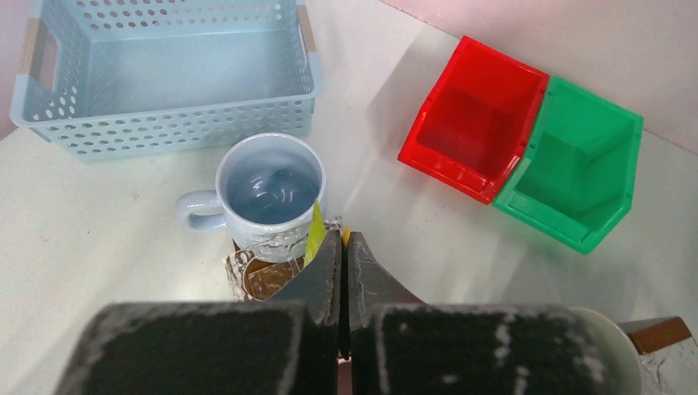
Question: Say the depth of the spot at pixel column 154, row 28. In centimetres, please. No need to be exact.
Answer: 48 centimetres.

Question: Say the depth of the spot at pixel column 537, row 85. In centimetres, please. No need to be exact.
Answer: 43 centimetres.

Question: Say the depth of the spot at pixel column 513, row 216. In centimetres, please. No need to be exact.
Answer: 40 centimetres.

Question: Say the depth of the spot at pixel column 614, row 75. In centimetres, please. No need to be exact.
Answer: 50 centimetres.

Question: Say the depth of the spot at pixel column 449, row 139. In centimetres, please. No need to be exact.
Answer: 47 centimetres.

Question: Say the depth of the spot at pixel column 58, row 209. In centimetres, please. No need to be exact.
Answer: 38 centimetres.

